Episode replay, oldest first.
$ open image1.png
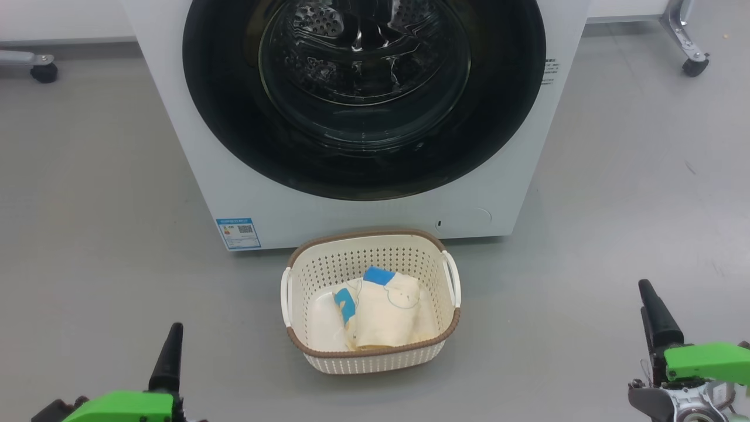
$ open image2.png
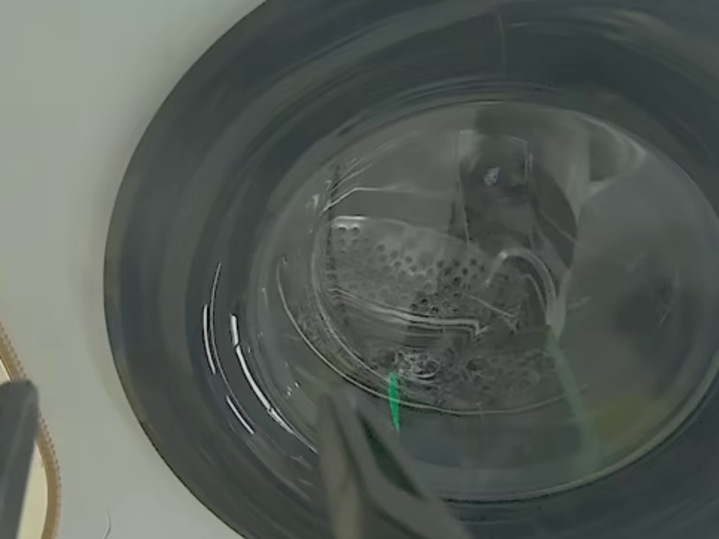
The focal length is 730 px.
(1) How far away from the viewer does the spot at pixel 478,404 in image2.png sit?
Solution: 57.6 cm
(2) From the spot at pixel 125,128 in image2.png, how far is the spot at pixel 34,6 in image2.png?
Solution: 9.3 cm
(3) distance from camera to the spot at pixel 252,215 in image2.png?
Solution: 47.8 cm
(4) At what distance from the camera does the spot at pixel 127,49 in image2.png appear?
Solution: 43.8 cm
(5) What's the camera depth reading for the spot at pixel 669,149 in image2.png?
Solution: 45.8 cm
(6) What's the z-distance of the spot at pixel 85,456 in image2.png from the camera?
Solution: 60.2 cm
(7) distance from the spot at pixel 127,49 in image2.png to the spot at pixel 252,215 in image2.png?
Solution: 13.0 cm
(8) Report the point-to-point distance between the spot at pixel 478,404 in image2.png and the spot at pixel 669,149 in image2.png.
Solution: 21.9 cm
